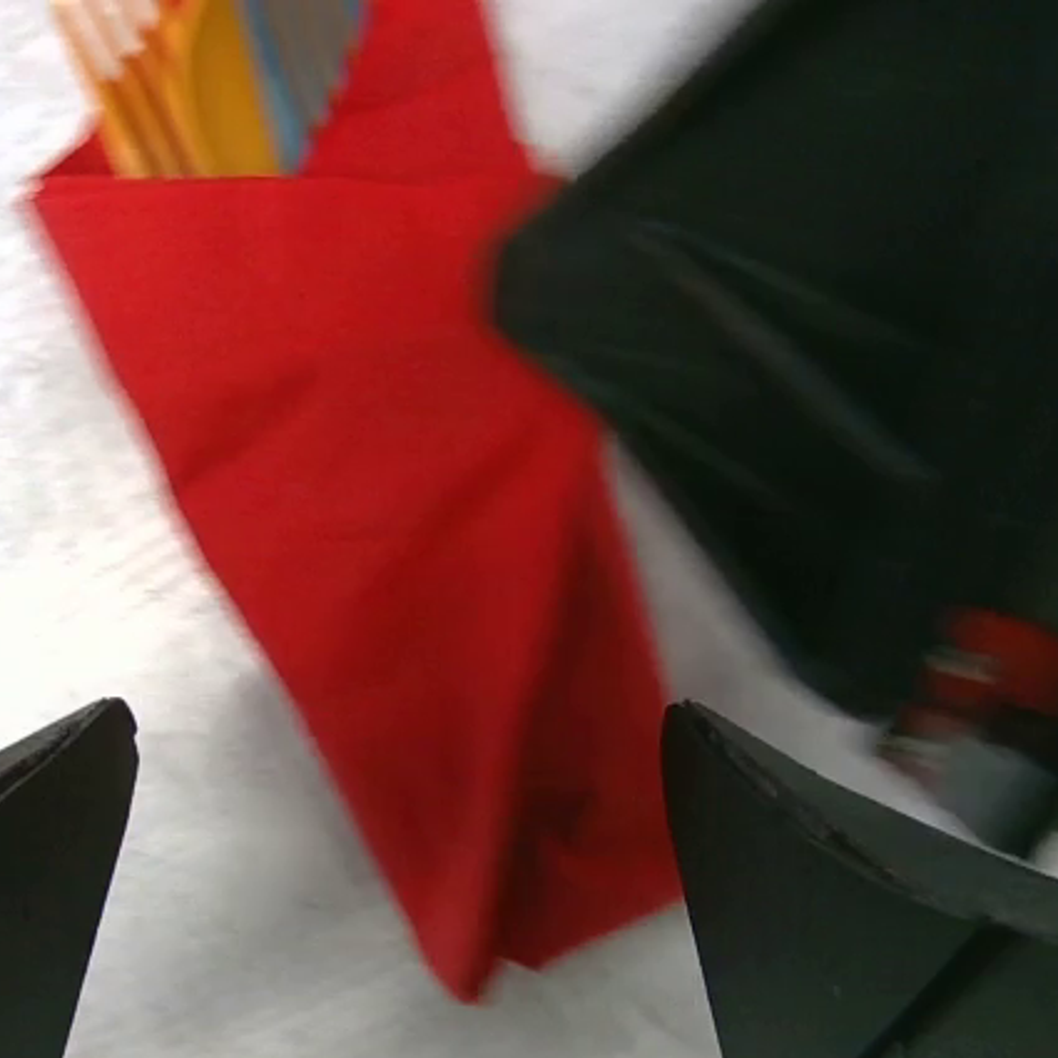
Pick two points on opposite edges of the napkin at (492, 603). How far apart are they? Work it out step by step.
True size: about 14.2 cm
Endpoints: (289, 178), (641, 915)
Apparent size = sqrt((641 - 289)^2 + (915 - 178)^2) = 817 px
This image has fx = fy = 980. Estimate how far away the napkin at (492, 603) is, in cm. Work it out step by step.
Distance from the camera = focal length * true size / apparent size = 980 * 14.2 / 817 = 17.0 cm
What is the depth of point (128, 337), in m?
0.163
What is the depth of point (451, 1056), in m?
0.188
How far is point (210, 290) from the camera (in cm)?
16.0
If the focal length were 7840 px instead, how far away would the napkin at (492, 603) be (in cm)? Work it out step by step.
Distance from the camera = focal length * true size / apparent size = 7840 * 14.2 / 817 = 136.3 cm
